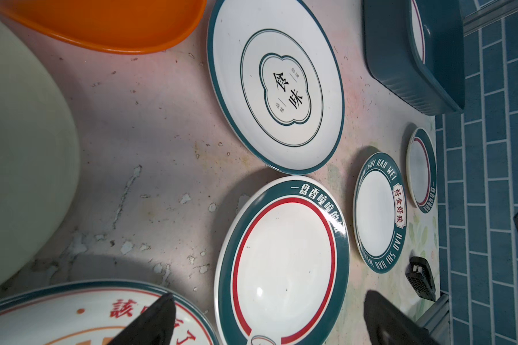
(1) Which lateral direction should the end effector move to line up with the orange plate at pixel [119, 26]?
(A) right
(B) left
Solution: B
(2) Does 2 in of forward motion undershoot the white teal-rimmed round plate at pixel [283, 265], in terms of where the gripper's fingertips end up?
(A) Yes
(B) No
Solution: A
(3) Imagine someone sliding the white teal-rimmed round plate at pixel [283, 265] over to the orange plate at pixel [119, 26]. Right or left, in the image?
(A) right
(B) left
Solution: B
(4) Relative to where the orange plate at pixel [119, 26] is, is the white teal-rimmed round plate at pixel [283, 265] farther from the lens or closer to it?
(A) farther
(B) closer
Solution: A
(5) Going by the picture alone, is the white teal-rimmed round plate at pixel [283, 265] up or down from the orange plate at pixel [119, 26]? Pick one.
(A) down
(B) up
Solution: A
